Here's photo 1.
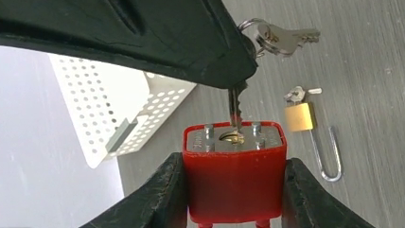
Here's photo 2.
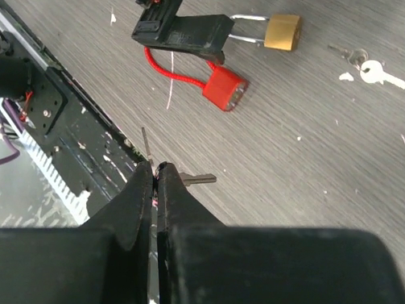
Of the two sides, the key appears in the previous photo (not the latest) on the right.
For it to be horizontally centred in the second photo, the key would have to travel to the left.
